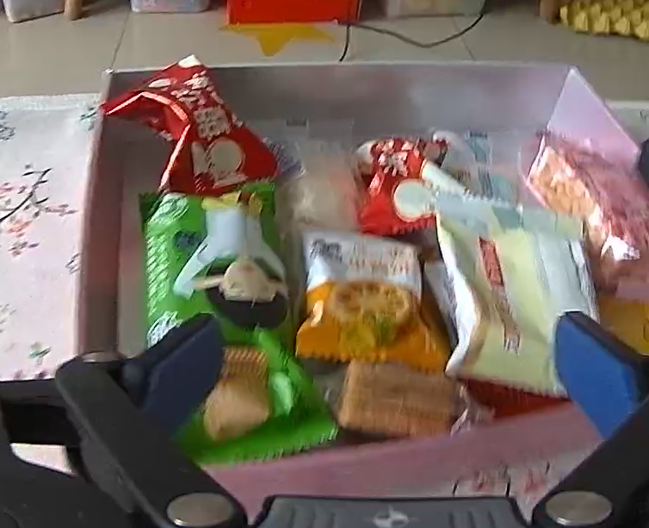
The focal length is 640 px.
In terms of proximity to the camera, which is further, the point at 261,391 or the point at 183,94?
the point at 183,94

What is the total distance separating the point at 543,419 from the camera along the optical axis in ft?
0.60

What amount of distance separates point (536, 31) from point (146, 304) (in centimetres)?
104.3

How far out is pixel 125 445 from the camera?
77mm

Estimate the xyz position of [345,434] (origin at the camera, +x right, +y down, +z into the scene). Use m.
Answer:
(0.006, 0.052, 0.192)

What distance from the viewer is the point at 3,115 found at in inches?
12.26

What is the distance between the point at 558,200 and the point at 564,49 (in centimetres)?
89.1

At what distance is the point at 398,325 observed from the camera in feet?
0.68

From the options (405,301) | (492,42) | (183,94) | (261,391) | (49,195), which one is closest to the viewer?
(261,391)

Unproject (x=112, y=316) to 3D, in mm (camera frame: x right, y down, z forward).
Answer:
(-78, 21, 229)

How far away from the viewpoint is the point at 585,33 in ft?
3.50

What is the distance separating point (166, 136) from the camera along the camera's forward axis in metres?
0.26

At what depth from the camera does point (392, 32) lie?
39.66 inches

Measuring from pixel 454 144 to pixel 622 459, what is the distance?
261 millimetres

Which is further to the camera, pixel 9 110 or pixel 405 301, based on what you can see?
pixel 9 110

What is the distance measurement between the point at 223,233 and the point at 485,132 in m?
0.18

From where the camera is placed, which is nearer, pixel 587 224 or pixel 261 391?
pixel 261 391

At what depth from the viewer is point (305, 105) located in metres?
0.30

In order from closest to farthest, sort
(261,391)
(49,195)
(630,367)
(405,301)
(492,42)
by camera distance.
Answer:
(630,367)
(261,391)
(405,301)
(49,195)
(492,42)

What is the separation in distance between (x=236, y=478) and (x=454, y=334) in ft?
0.30

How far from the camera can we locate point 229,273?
8.11 inches

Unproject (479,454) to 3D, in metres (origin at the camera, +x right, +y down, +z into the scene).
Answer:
(0.047, 0.061, 0.193)

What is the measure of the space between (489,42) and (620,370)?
1.02 m
